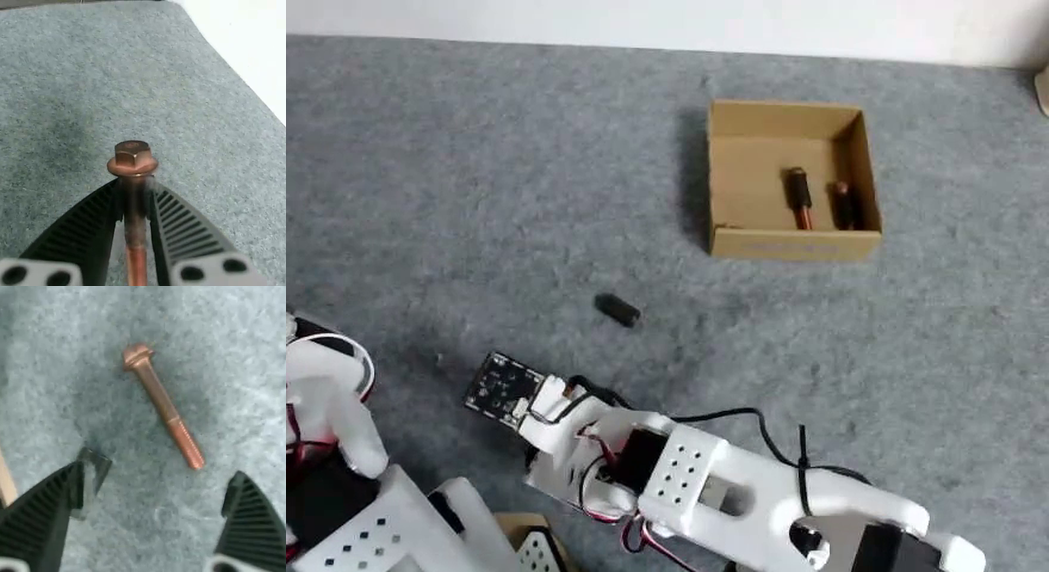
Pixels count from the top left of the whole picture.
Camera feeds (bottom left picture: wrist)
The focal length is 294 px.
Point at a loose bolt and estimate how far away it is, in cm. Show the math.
Location: (163, 405)
Endpoints: (131, 346), (189, 467)
Size in the image = √((189 − 131)² + (467 − 346)²) = 134 px
Actual size ≈ 7.0 cm
Distance from the camera = focal length × actual size / size in the image = 294 × 7.0 / 134 = 15.4 cm
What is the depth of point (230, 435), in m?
0.159
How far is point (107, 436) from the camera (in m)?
0.159
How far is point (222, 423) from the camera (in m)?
0.160
